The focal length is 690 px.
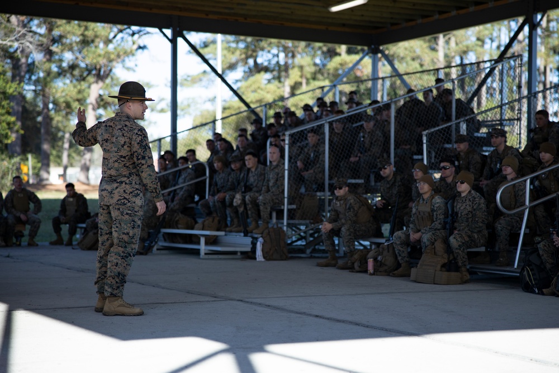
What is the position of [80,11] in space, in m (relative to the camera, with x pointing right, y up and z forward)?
(-3.96, 3.49, 13.82)

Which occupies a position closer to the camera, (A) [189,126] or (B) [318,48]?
(B) [318,48]

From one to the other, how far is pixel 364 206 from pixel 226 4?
5.94m

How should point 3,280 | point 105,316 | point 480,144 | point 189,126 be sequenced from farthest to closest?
point 189,126
point 480,144
point 3,280
point 105,316

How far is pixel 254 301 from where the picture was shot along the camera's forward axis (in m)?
6.82

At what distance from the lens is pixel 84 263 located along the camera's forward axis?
1102 centimetres

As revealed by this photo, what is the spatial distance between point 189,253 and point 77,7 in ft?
17.7

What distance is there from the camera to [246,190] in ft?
42.0

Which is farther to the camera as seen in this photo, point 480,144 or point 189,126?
point 189,126

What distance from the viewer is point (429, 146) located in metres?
12.2

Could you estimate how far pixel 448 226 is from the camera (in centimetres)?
880

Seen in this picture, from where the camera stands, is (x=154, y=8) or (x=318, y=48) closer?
(x=154, y=8)

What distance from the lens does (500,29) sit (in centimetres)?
4088

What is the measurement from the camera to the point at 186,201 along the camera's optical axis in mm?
13797

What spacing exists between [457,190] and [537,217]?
1.05 meters

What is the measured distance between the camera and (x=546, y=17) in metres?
38.0

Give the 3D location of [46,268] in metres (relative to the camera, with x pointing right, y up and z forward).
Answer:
(-3.44, -1.21, 10.24)

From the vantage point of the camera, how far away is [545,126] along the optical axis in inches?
419

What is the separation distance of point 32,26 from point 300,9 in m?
26.2

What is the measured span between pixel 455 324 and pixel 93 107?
35319 millimetres

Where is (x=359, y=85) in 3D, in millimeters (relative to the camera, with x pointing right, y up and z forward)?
(4142, 5261, 36031)

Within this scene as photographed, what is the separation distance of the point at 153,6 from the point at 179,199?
4.11 m

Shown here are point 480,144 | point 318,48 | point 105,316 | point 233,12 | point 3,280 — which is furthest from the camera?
point 318,48
